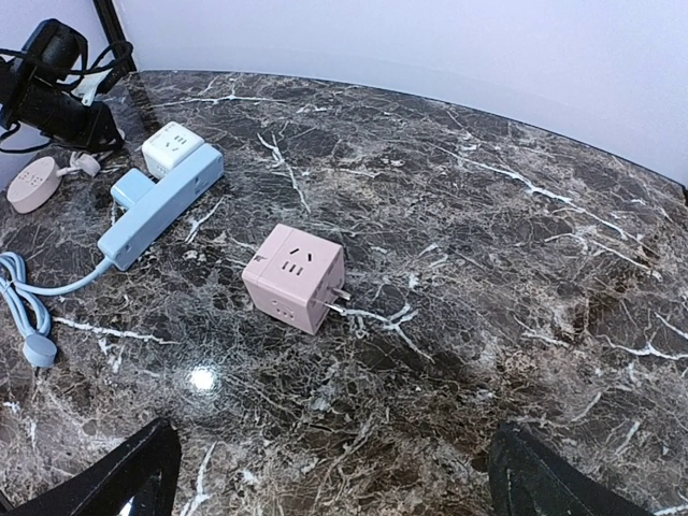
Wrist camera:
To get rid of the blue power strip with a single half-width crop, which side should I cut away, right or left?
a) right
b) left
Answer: b) left
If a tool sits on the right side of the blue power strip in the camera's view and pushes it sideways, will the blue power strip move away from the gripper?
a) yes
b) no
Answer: a) yes
